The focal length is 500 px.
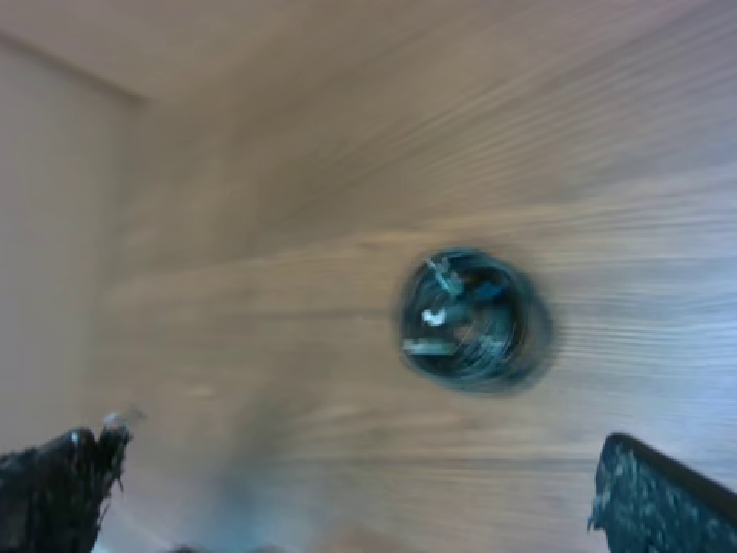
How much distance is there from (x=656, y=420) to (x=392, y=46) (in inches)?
16.54

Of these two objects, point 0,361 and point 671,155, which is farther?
point 0,361

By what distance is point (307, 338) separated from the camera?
522mm

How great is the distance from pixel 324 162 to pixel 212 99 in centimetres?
34.4

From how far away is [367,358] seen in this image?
1.514 feet

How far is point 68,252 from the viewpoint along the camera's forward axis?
926 millimetres

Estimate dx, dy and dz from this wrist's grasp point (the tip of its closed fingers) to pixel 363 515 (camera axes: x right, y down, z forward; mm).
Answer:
(-3, 173, 336)

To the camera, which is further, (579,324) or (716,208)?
(579,324)

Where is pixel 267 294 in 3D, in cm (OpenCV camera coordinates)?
(-11.9, 2.1, 58.7)

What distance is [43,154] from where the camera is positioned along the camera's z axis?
0.911m

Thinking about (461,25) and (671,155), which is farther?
(461,25)

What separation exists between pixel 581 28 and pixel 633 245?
176 mm

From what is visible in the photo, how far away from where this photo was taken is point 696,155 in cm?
30.8

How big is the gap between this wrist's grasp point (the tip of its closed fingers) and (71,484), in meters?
0.049

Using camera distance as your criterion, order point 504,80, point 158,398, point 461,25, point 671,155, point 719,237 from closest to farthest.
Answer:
point 719,237 → point 671,155 → point 504,80 → point 461,25 → point 158,398

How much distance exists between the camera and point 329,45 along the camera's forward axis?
596 mm

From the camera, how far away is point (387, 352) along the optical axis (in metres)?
0.447

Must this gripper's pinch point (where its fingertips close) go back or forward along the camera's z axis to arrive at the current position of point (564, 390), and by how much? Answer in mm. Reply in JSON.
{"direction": "forward", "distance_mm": 241}

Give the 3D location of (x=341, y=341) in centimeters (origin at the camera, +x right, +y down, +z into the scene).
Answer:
(-2.7, 6.4, 48.7)

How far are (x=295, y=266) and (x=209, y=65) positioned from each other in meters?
0.473

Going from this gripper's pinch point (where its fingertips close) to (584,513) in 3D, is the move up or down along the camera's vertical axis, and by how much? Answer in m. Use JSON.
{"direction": "down", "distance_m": 0.115}

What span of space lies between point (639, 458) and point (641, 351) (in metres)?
0.257

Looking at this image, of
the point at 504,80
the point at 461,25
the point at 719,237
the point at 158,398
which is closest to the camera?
the point at 719,237

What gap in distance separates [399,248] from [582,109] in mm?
186

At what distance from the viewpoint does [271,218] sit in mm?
612

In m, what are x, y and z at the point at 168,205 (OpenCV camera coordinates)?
(-0.338, -0.120, 0.830)

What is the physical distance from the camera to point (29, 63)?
0.905 meters
